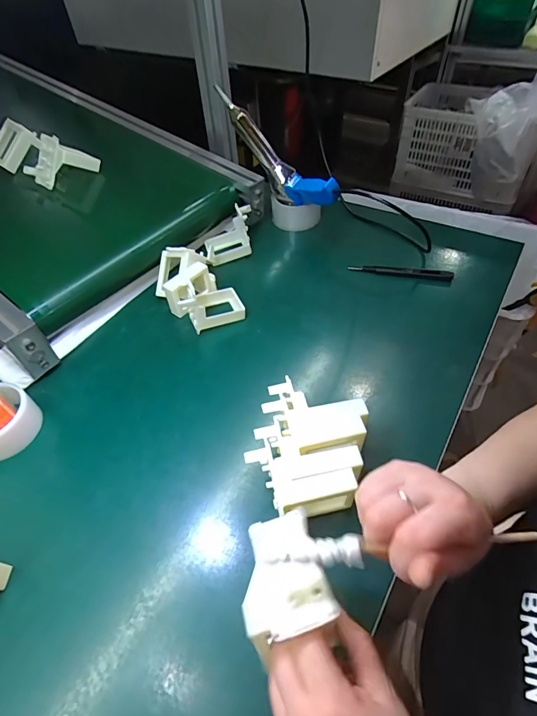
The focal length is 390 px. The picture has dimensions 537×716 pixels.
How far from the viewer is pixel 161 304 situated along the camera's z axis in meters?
0.60

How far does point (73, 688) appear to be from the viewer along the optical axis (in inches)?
12.45

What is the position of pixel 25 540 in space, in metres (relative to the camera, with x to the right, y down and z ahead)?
(-0.246, 0.185, 0.391)

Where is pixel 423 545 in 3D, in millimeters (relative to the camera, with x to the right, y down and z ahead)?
(93, 112, 231)

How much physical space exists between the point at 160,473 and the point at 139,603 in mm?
128

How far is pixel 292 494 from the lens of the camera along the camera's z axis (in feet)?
1.16

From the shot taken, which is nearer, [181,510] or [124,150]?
[181,510]

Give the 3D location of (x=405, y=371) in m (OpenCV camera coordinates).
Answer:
(0.178, 0.017, 0.501)

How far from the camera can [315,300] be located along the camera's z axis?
2.018ft

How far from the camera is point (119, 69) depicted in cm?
149.6

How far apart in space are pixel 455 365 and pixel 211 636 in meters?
0.41

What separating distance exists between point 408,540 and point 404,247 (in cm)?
54.1

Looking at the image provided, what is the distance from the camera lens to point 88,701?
30.9 centimetres

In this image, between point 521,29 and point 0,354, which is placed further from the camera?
point 521,29

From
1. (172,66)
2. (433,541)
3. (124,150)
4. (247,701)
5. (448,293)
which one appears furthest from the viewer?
(172,66)

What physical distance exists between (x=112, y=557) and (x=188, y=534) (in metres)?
0.07

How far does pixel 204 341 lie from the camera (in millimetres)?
562

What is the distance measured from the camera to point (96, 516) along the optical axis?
16.06 inches

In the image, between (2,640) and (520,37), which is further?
(520,37)

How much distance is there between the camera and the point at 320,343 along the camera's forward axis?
1.792 feet

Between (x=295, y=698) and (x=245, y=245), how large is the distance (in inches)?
23.23

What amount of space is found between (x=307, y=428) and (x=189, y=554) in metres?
0.17

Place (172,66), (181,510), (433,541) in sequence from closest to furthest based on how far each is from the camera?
(433,541)
(181,510)
(172,66)
